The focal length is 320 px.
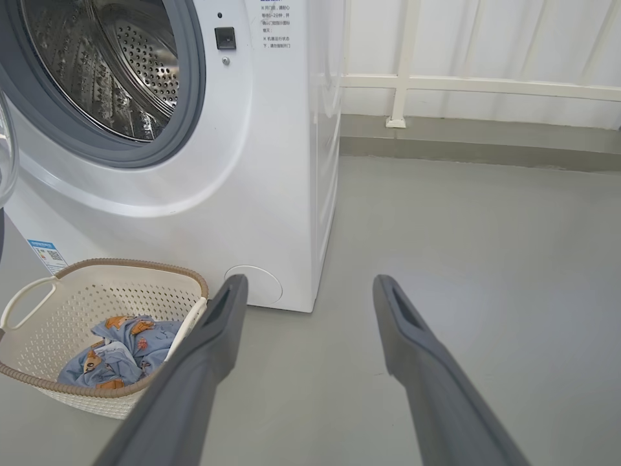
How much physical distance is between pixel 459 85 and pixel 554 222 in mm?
515

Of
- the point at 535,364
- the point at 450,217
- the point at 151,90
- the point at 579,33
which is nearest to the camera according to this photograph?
the point at 535,364

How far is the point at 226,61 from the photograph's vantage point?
339mm

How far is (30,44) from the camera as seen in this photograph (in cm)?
41.6

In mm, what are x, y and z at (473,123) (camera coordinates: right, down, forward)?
(593, -401, 1168)

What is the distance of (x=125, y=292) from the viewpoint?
55.7cm

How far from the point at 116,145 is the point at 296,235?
0.298 meters

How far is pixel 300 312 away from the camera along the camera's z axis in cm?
57.3

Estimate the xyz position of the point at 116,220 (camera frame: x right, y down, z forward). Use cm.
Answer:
(-31.5, -2.1, 50.1)

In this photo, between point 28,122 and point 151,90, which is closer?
point 28,122

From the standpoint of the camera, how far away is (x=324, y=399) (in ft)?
1.548

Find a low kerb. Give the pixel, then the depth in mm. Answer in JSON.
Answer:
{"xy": [501, 149], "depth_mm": 1028}

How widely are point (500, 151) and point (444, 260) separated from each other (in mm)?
565

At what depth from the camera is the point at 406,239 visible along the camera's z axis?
0.752 metres

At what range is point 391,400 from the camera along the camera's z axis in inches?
18.43

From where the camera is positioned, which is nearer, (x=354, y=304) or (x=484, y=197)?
(x=354, y=304)

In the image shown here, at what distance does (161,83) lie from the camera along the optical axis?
2.026 ft

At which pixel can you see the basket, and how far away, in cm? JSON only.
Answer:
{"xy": [100, 268], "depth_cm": 52.8}

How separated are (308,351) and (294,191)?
0.280 meters
